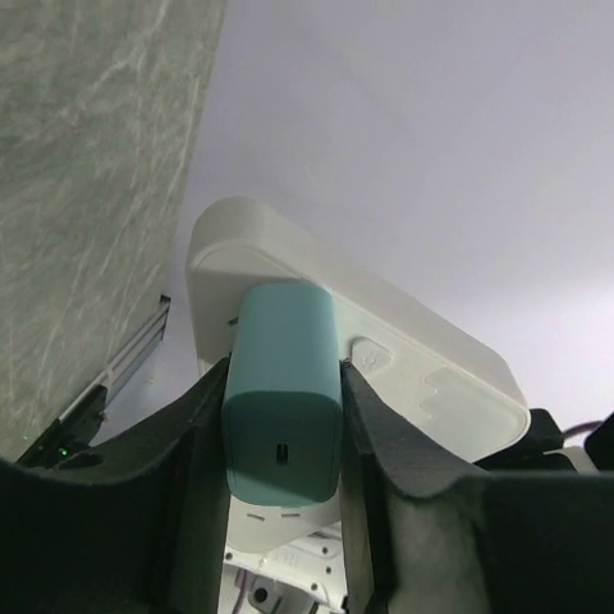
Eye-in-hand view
[request] How wide is the teal plug, for grasping purposes?
A) 25 mm
B) 51 mm
C) 104 mm
[reply] A)
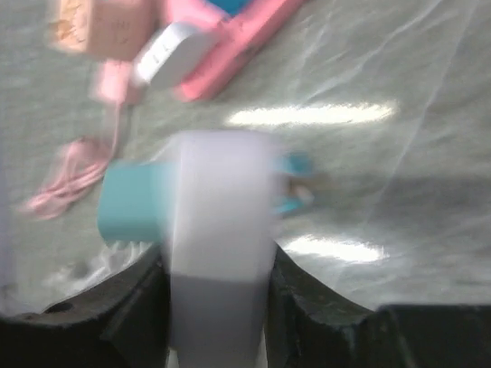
[request] How wide is the white plug at x=174, y=51, for grasping purposes?
A) 61 mm
B) 29 mm
C) 126 mm
[reply] A)
